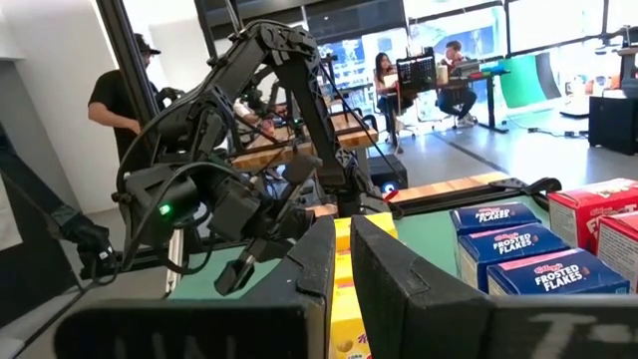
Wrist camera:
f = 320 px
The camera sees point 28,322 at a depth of 1.6 meters.
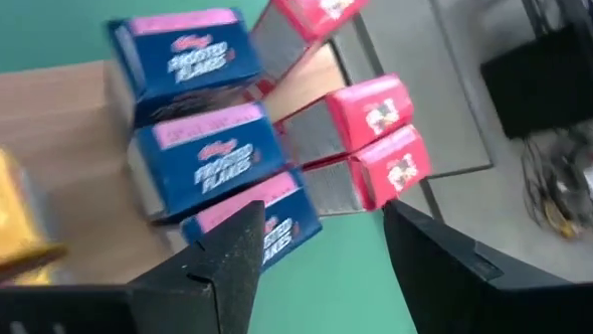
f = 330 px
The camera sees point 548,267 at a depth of 2.2 meters.
